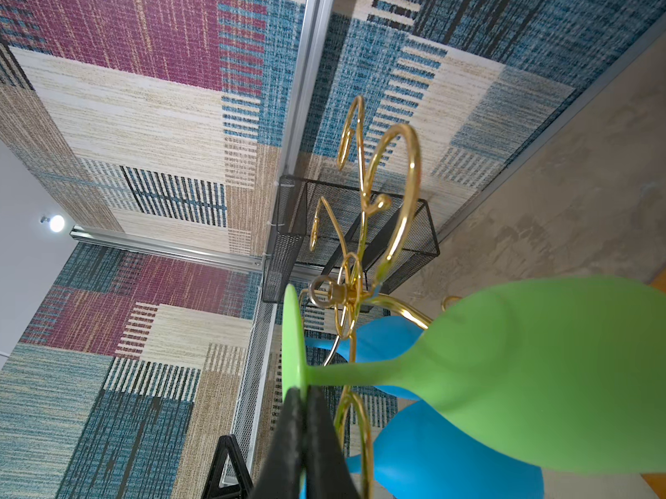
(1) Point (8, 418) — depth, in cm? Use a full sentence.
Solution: Point (8, 418) appears at a camera distance of 52.8 cm.
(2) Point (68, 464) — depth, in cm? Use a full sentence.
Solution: Point (68, 464) appears at a camera distance of 53.1 cm.
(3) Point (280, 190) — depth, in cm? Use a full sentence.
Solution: Point (280, 190) appears at a camera distance of 55.2 cm.
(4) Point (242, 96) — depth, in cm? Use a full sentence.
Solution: Point (242, 96) appears at a camera distance of 44.1 cm.
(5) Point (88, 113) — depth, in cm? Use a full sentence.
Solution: Point (88, 113) appears at a camera distance of 44.2 cm.
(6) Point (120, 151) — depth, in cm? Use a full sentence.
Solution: Point (120, 151) appears at a camera distance of 51.0 cm.
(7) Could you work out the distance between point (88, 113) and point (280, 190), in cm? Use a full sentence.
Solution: From point (88, 113) to point (280, 190) it is 35.5 cm.
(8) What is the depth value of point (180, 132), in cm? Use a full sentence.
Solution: The scene depth at point (180, 132) is 48.4 cm.
